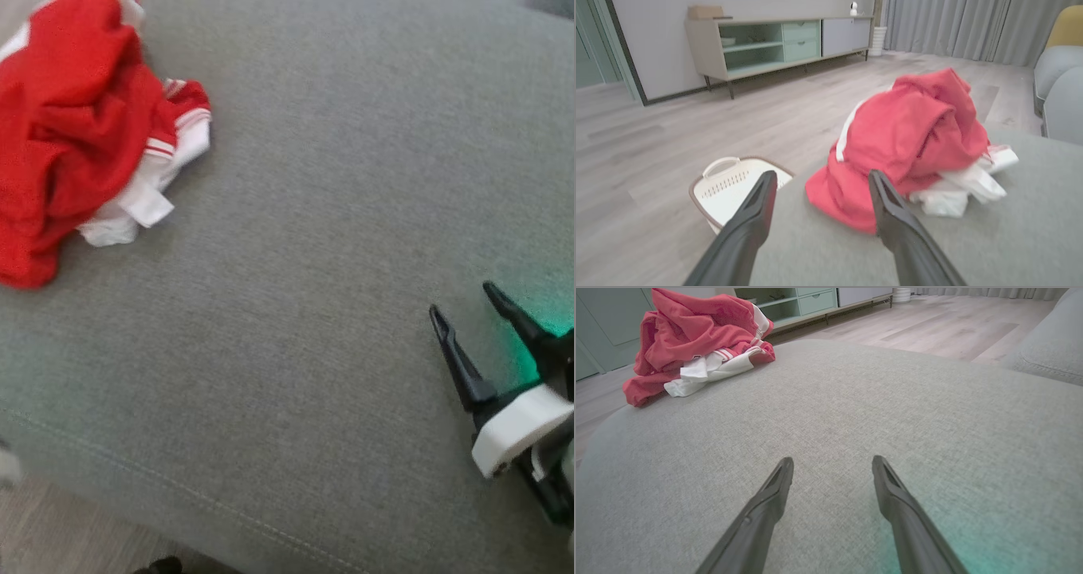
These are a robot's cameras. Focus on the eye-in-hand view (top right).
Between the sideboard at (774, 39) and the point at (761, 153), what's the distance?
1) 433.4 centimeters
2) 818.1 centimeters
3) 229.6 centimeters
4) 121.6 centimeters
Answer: 4
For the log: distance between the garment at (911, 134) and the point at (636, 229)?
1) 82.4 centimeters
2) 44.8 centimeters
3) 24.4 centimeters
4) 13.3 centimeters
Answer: 1
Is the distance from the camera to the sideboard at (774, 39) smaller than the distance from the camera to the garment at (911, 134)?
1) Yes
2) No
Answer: 2
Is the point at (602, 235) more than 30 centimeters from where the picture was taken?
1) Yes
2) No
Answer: 1
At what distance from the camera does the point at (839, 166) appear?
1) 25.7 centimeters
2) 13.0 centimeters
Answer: 1
